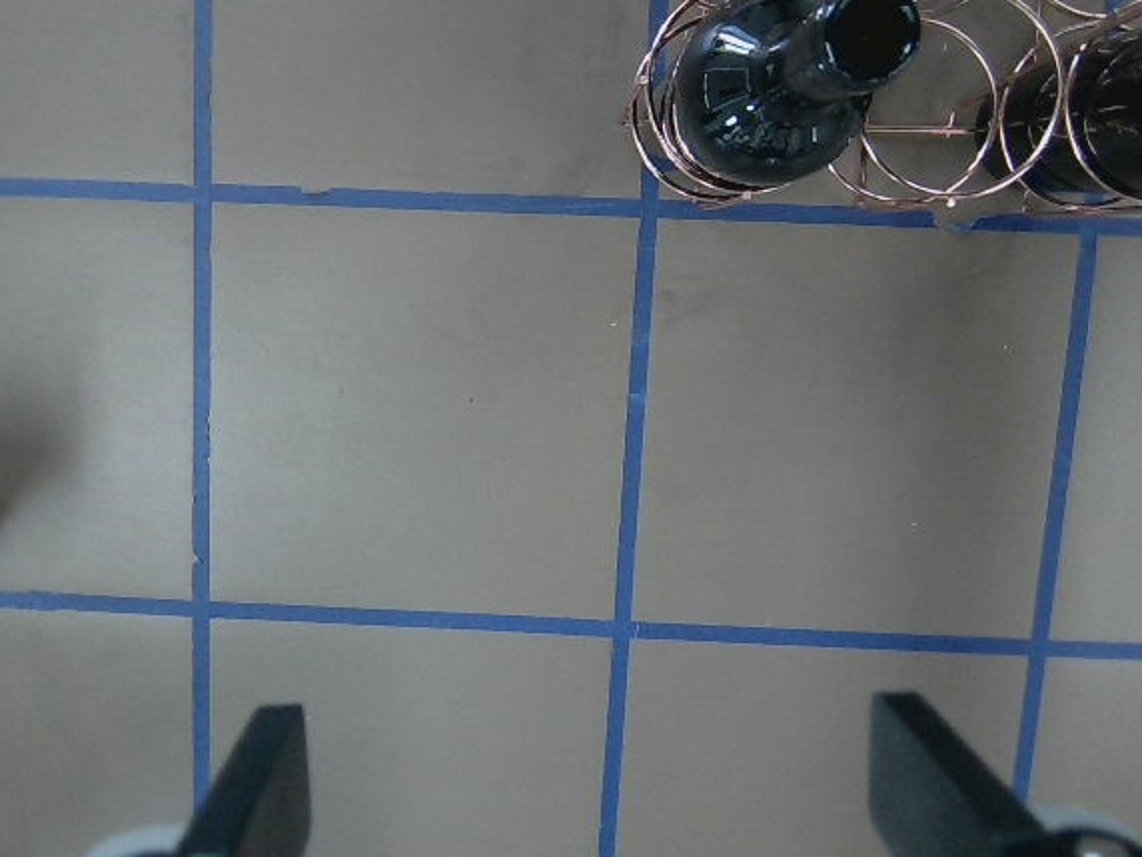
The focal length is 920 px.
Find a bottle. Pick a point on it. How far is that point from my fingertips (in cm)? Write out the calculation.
Where the fingertips would meet: pixel (583, 718), depth ≈ 16.0 cm
Bottle: pixel (777, 76), depth ≈ 29.5 cm
Ahead = object depth − fingertip depth = 29.5 − 16.0 = 13.5 cm
Right of the fingertips ≈ 7.1 cm
Down from the fingertips ≈ -15.4 cm
Distance = √(ahead² + right² + down²) = √(13.5² + 7.1² + (-15.4)²) = 21.7 cm
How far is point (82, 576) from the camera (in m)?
0.539
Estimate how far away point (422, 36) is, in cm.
49.3
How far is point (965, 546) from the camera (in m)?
0.522
